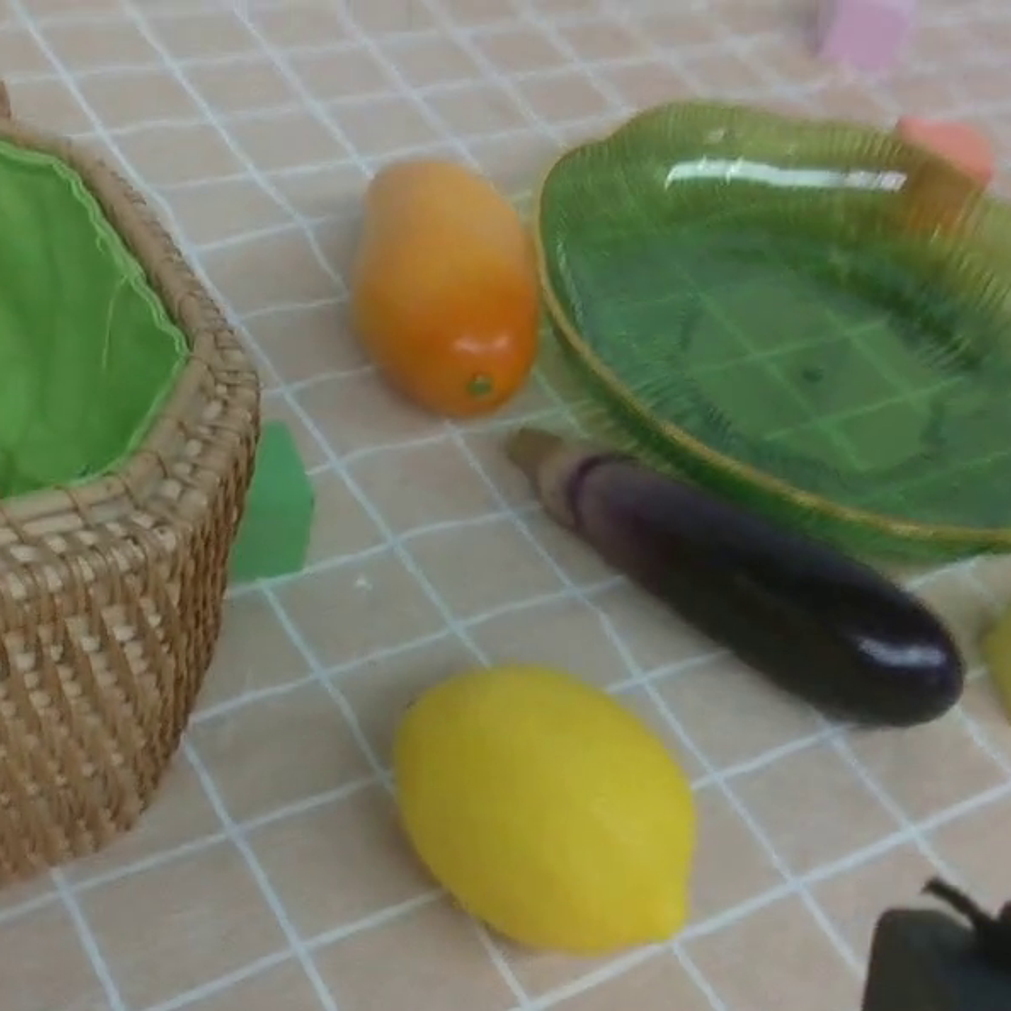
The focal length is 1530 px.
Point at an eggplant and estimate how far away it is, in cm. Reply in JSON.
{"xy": [756, 579], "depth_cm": 46.5}
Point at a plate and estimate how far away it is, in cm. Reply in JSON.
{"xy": [858, 325], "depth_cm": 65.4}
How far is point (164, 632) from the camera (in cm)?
35.3
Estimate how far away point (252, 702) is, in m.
0.465
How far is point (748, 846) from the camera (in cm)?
46.7
